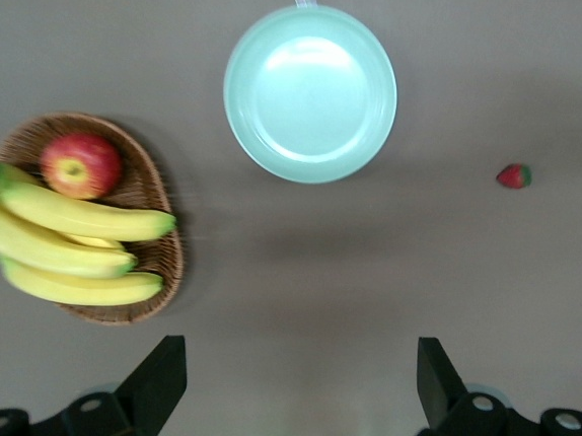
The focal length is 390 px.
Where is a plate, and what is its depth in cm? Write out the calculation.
Position in the image: (309, 85)
Edge pixels: (310, 4), (310, 183)
Apparent span = 183 - 4 = 179 px
Real span ≈ 20.0 cm
Distance = focal length * real span / apparent span = 390 * 20.0 / 179 = 43.6 cm
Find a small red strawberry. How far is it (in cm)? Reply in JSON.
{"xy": [514, 176], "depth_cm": 48.3}
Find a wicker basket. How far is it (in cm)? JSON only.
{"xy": [140, 188], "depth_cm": 48.7}
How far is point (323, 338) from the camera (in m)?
0.56
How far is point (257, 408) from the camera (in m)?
0.59
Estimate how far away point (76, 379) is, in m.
0.58
